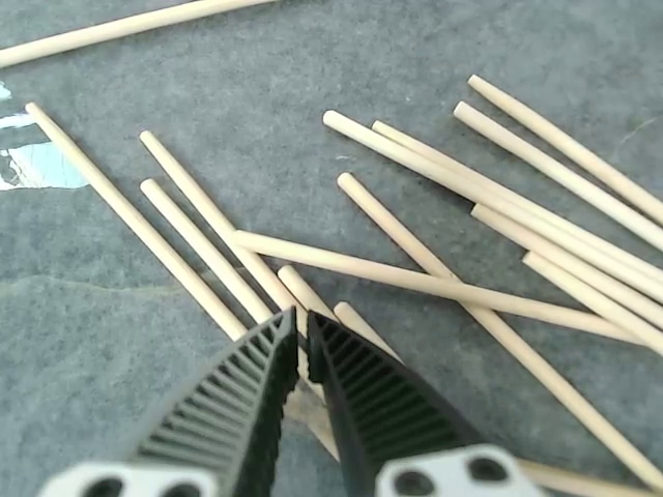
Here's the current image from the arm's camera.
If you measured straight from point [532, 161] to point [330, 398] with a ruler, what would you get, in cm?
approximately 11.1 cm
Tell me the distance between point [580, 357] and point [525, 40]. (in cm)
approximately 11.3 cm
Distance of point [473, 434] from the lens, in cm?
approximately 7.7 cm
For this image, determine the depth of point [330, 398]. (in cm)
approximately 9.9 cm
